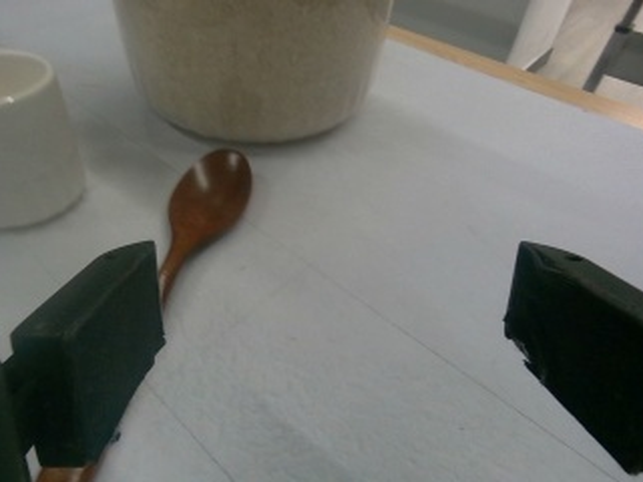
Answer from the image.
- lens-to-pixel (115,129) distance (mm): 289
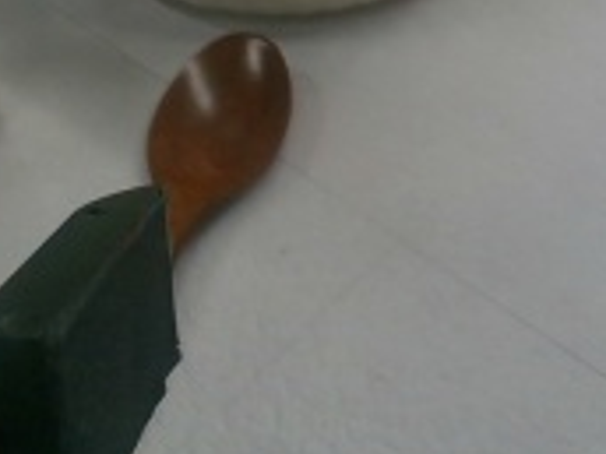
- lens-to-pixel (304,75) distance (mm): 264
